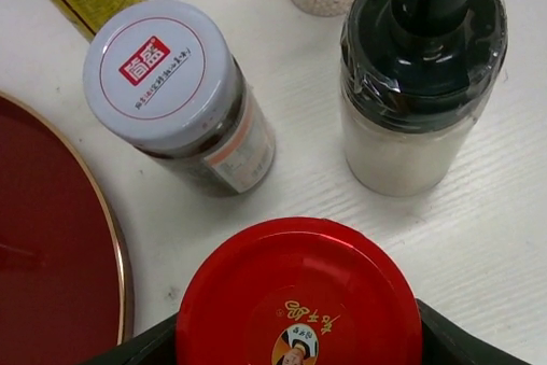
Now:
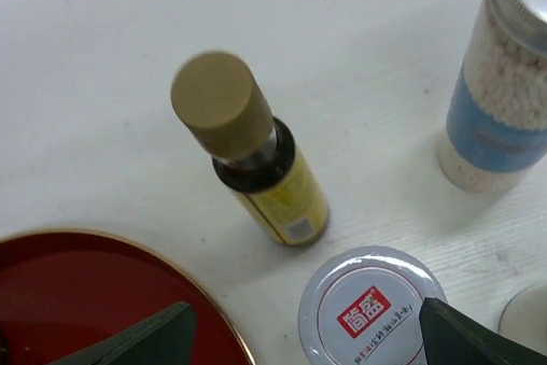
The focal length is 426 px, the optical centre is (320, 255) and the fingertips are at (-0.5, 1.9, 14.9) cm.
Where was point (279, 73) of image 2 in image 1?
out of view
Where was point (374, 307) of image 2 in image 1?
[155, 55]
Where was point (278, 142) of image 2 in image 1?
out of view
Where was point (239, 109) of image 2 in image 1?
out of view
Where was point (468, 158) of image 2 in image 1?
out of view
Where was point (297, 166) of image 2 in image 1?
out of view
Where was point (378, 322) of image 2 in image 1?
[158, 68]
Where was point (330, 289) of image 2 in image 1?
[112, 43]
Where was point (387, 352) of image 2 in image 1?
[165, 95]
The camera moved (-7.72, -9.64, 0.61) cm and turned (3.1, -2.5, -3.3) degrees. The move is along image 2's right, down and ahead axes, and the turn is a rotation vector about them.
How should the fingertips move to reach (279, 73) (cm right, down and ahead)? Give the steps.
Match in image 1: out of view, so can't triangulate
Depth: about 30.4 cm
Right of the camera = (x - centre x) * depth / focal length = (279 - 320) * 30.4 / 426 = -2.9 cm
Down from the camera = (y - centre y) * depth / focal length = (73 - 255) * 30.4 / 426 = -13.0 cm
From the fingertips = (right, down, depth) - fingertips = (-2.9, -13.0, 30.4) - (-0.5, 1.9, 14.9) = (-2.4, -14.9, 15.5) cm
Is that point where the fingertips would close? no
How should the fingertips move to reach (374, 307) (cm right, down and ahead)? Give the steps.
Match in image 1: (155, 55)
Lens distortion: small
Corrected for the turn = (155, 55) rotated by (-3.1, 2.5, 3.3) degrees = (190, 77)
Shift in y = 77 - 307 = -230 px
Pixels from centre = 77 - 255 = -178 px
Depth = (focal length * move down - pixels from centre * move ahead) / shift = (426 * (-9.64) - (-178) * 0.61) / (-230) = (-4106.64 - (-108.58)) / (-230) = -3998.06 / (-230) = 17.4 cm
Right of the camera = (x - centre x) * depth / focal length = (374 - 320) * 17.4 / 426 = 2.2 cm
Down from the camera = (y - centre y) * depth / focal length = (307 - 255) * 17.4 / 426 = 2.1 cm
From the fingertips = (right, down, depth) - fingertips = (2.2, 2.1, 17.4) - (-0.5, 1.9, 14.9) = (2.7, 0.2, 2.5) cm
Is that point where the fingertips would close? no
